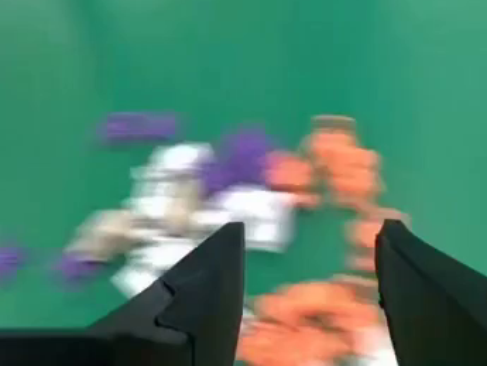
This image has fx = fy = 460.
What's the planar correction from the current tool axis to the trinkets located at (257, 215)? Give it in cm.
To center the trinkets located at (257, 215) on the tool axis, the gripper moves 1.5cm to the left and 5.7cm down.
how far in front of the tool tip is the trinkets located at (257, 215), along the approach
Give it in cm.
About 12.4cm, forward only.
